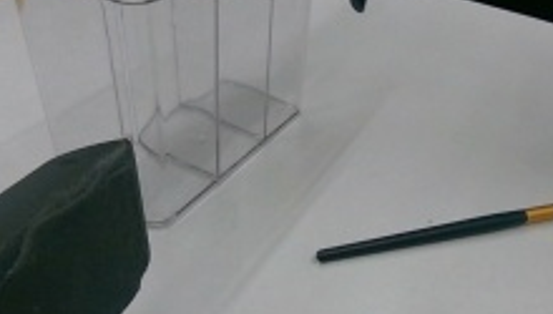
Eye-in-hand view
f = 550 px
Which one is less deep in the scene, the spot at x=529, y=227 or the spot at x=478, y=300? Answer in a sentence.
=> Out of the spot at x=529, y=227 and the spot at x=478, y=300, closest to the camera is the spot at x=478, y=300.
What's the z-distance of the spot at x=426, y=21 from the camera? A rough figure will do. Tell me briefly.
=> The spot at x=426, y=21 is at a depth of 46 cm.
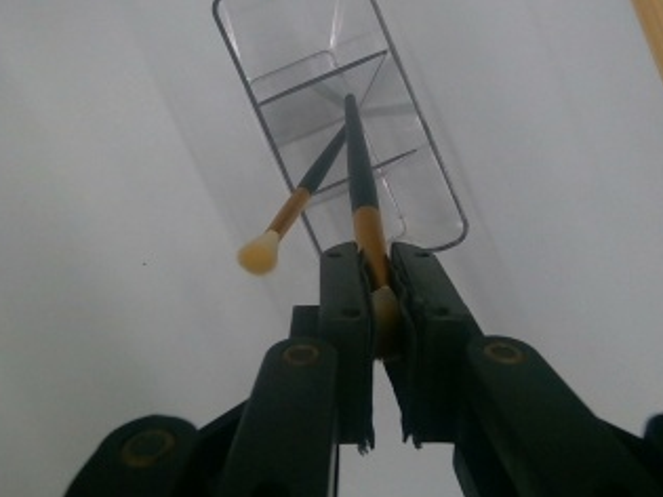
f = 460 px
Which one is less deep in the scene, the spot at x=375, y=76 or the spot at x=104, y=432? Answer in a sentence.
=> Out of the spot at x=375, y=76 and the spot at x=104, y=432, closest to the camera is the spot at x=375, y=76.
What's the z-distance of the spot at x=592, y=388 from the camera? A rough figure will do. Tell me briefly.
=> The spot at x=592, y=388 is at a depth of 31 cm.
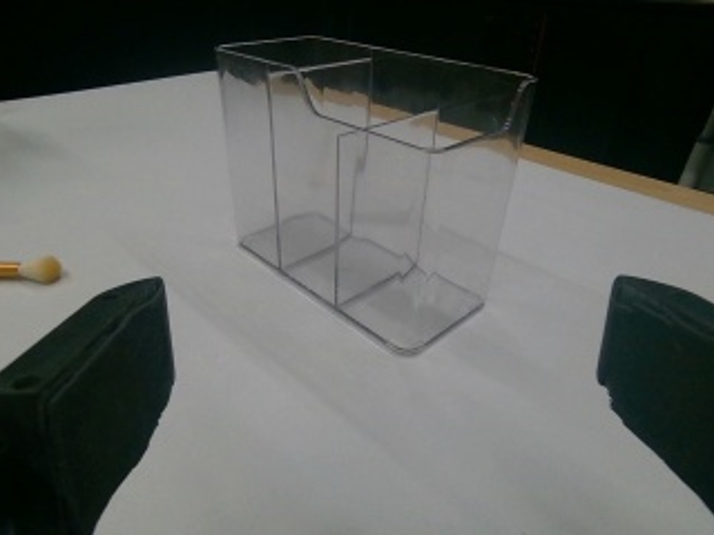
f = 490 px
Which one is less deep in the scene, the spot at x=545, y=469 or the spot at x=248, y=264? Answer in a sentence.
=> Out of the spot at x=545, y=469 and the spot at x=248, y=264, closest to the camera is the spot at x=545, y=469.
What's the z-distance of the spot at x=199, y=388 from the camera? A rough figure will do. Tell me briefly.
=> The spot at x=199, y=388 is at a depth of 18 cm.
